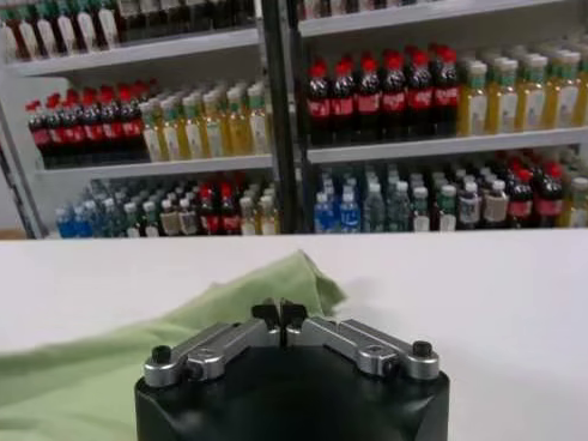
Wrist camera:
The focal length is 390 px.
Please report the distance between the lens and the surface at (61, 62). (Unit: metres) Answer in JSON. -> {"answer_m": 1.199}
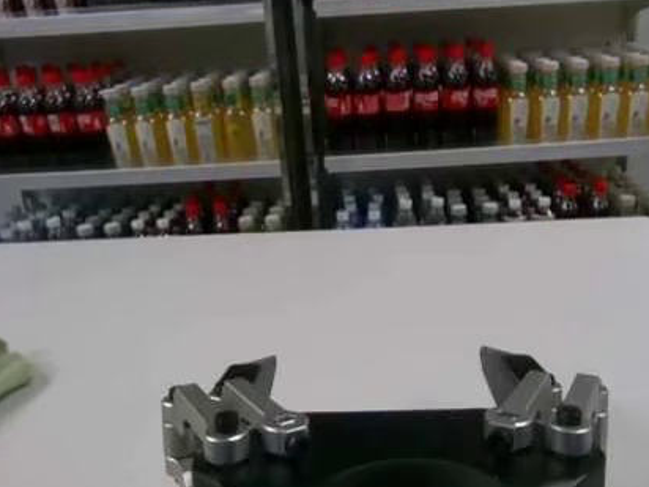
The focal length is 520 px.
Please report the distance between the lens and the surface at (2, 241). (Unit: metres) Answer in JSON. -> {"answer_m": 1.436}
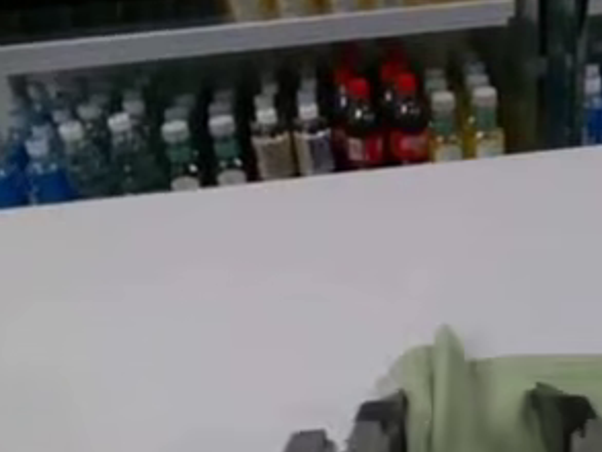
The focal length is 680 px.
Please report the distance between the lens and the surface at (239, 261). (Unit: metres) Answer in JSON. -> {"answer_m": 0.341}
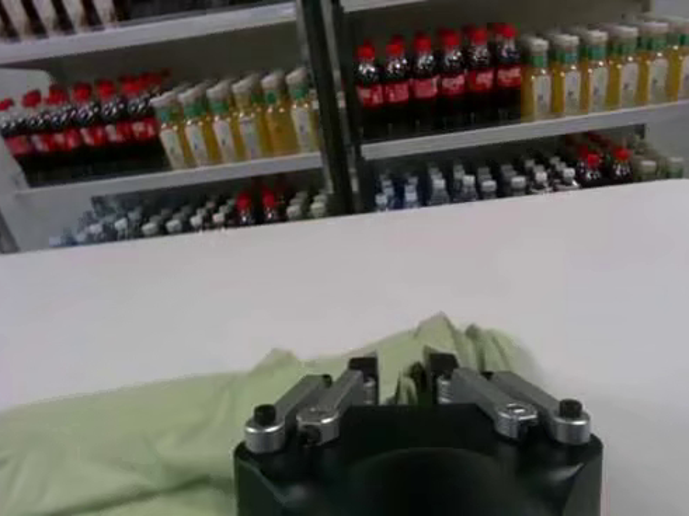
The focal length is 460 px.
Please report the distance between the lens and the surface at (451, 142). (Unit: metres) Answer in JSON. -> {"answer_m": 1.188}
